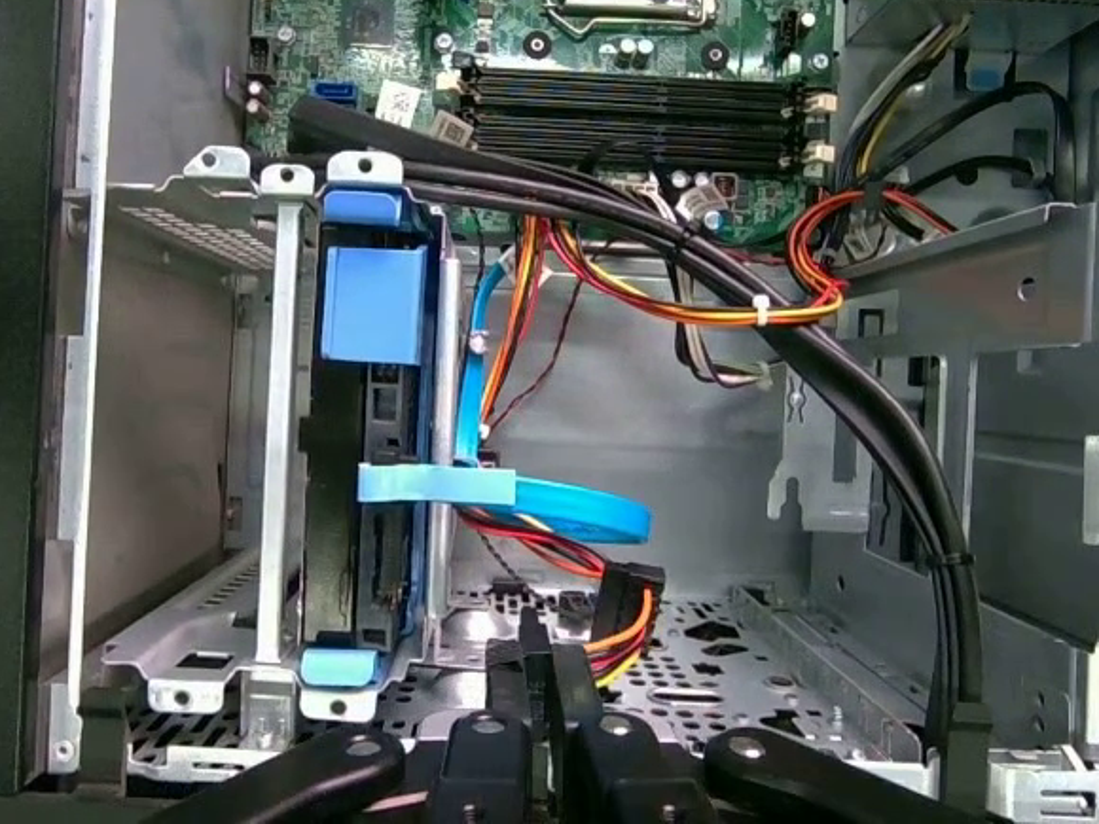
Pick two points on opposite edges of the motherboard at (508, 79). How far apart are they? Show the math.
Real span ≈ 24.3 cm
Edge pixels: (249, 79), (832, 79)
Span in the image = 832 − 249 = 583 px
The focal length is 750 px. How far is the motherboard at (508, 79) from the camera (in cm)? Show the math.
Depth = focal length × real span / span in the image = 750 × 24.3 / 583 = 31.3 cm
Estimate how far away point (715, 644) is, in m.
0.27
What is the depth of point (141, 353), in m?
0.24
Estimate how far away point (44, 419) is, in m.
0.16
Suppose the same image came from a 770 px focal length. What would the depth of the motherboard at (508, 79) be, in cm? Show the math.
Depth = focal length × real span / span in the image = 770 × 24.3 / 583 = 32.1 cm
